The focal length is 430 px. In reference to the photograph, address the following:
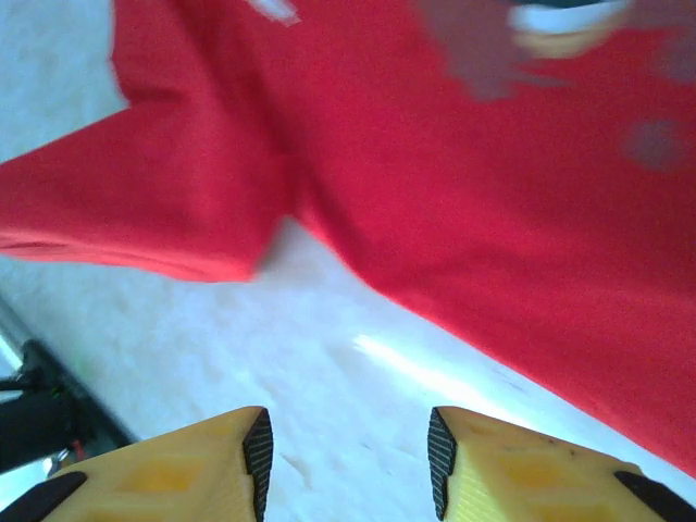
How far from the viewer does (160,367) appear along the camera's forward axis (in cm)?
31.5

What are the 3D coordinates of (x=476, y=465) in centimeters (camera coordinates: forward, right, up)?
(6.5, 2.0, -3.1)

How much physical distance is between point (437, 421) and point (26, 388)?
48.0cm

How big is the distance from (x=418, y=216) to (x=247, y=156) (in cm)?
9.4

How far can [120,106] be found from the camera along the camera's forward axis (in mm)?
317

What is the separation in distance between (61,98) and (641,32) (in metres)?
0.424

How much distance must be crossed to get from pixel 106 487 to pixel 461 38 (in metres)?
0.182

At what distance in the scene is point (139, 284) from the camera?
1.055ft

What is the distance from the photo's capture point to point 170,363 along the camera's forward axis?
12.11 inches

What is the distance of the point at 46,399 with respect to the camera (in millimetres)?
379

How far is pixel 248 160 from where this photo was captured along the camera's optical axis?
0.711 feet

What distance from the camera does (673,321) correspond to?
135 millimetres

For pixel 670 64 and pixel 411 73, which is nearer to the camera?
pixel 670 64

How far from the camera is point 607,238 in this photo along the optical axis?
0.467 ft

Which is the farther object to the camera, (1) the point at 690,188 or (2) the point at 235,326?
(2) the point at 235,326

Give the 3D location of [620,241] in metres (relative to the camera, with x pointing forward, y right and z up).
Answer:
(0.140, 0.090, 0.008)

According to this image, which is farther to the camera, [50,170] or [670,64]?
[50,170]

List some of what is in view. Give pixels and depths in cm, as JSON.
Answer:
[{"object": "red hem", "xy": [470, 335], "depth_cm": 17.6}]
